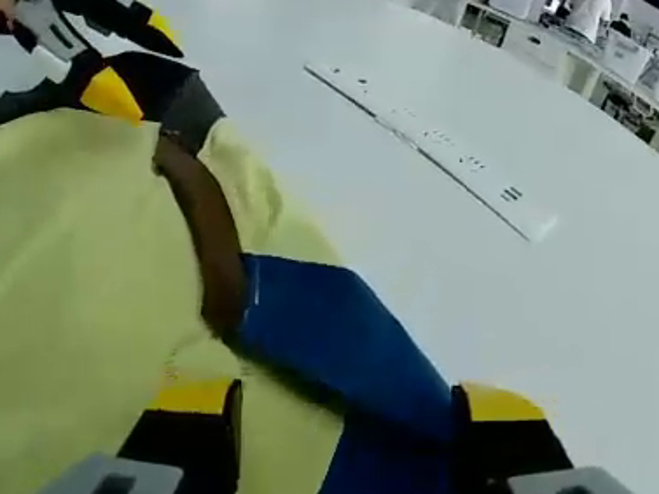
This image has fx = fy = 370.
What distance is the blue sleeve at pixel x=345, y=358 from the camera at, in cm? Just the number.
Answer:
13.8
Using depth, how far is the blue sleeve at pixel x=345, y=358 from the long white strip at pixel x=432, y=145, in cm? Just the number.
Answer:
22.0
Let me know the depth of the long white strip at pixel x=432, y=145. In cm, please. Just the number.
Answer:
29.6
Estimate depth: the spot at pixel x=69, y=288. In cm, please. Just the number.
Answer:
14.3
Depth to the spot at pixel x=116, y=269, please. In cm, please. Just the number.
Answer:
15.8
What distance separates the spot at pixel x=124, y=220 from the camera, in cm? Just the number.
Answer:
17.9
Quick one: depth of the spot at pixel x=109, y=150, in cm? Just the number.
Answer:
21.6
